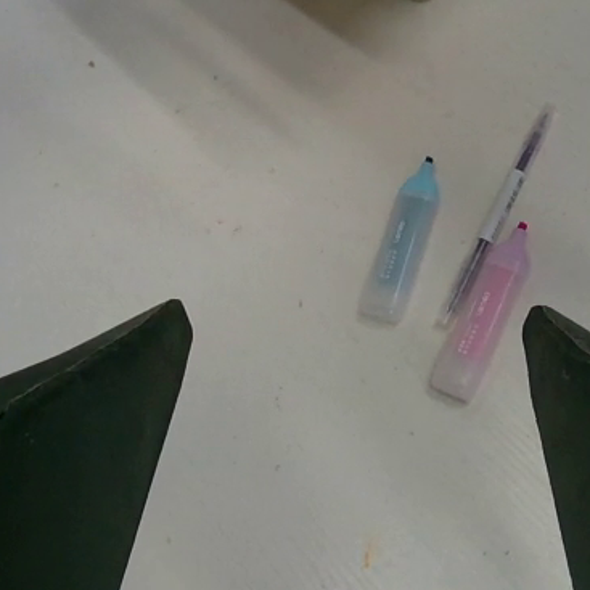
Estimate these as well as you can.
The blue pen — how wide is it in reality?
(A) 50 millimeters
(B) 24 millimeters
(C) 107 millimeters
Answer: B
